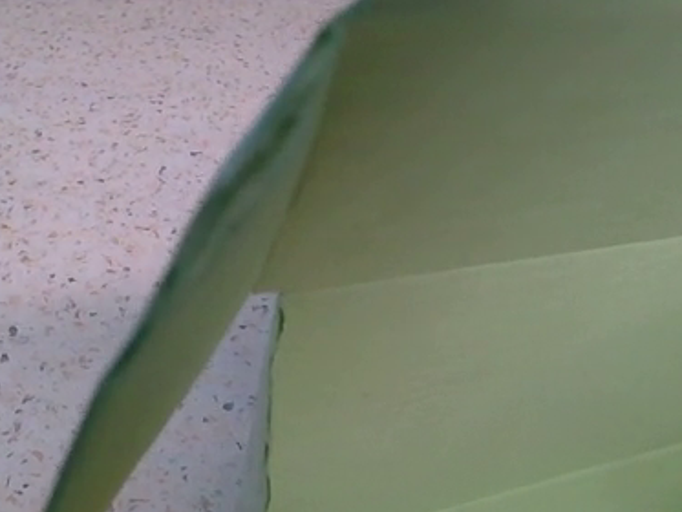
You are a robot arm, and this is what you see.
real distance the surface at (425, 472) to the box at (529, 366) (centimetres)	4
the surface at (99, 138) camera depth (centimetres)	32
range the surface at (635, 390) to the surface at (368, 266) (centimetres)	8
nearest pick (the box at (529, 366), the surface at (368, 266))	surface at (368, 266)
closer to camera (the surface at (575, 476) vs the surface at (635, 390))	surface at (635, 390)
